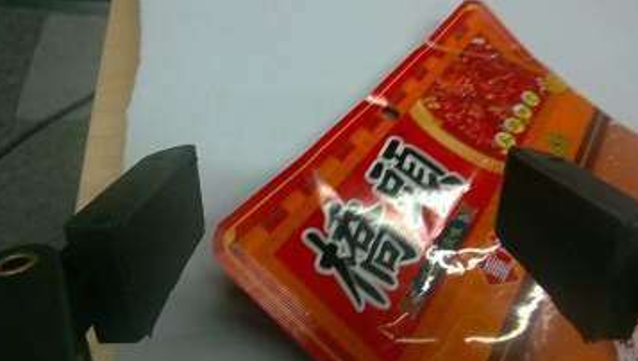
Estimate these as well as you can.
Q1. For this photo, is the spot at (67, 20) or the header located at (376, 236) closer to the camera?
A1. That would be the header located at (376, 236).

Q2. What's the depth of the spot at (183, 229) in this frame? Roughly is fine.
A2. Roughly 4 in.

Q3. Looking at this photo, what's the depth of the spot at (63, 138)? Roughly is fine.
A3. 36 in.

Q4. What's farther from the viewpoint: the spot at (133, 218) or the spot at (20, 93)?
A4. That's the spot at (20, 93).

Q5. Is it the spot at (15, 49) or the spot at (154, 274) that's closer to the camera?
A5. The spot at (154, 274).

